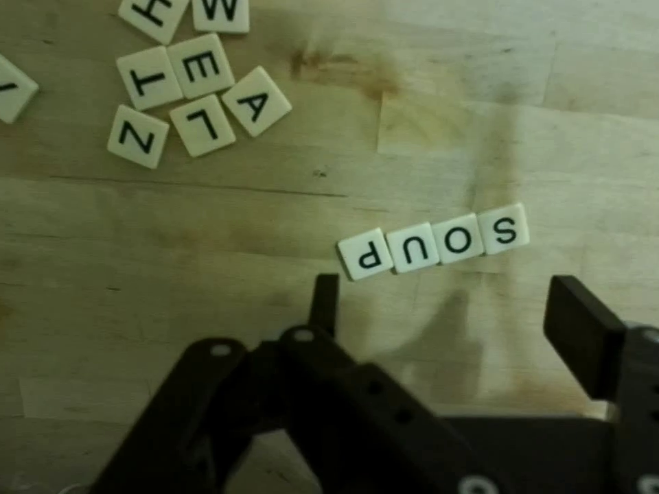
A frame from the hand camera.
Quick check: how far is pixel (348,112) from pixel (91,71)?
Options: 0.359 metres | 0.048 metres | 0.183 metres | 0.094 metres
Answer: 0.094 metres
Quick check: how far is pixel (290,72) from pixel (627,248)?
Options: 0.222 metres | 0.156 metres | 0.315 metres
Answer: 0.156 metres
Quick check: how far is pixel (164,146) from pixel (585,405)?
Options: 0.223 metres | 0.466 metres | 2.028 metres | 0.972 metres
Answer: 0.223 metres
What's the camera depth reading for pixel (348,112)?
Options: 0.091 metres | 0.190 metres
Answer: 0.190 metres
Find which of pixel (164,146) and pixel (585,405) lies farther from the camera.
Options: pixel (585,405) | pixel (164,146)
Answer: pixel (585,405)
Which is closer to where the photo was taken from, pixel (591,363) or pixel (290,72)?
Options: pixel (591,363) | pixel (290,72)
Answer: pixel (591,363)
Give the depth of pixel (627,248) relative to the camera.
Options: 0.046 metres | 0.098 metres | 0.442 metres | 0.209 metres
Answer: 0.209 metres
